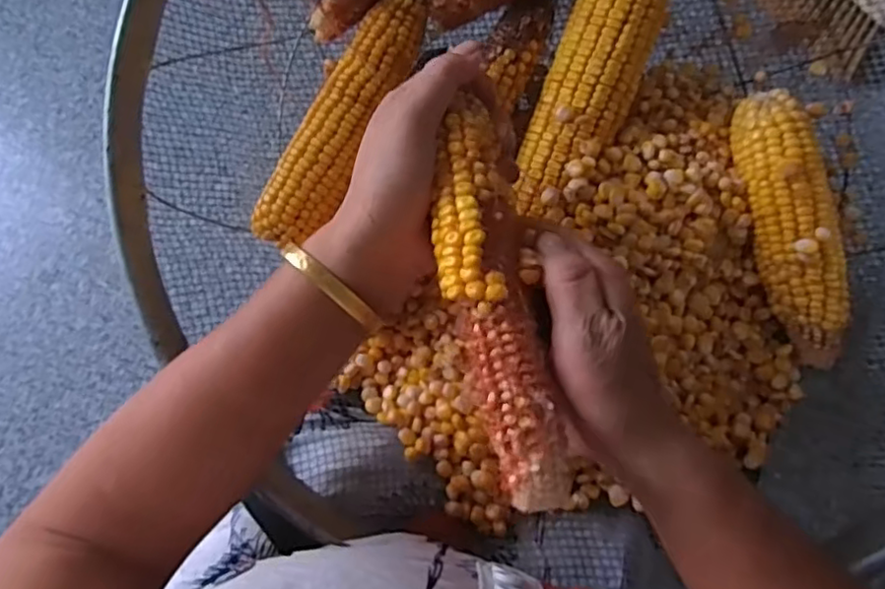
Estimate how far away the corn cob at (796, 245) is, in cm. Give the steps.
Edge pixels: (767, 90), (827, 367)
Actual size ≈ 16.4 cm
Size in the image = √((827 - 767)² + (367 - 90)²) = 283 px
Focal length ≈ 640 px
Distance = focal length × actual size / size in the image = 640 × 16.4 / 283 = 37.1 cm
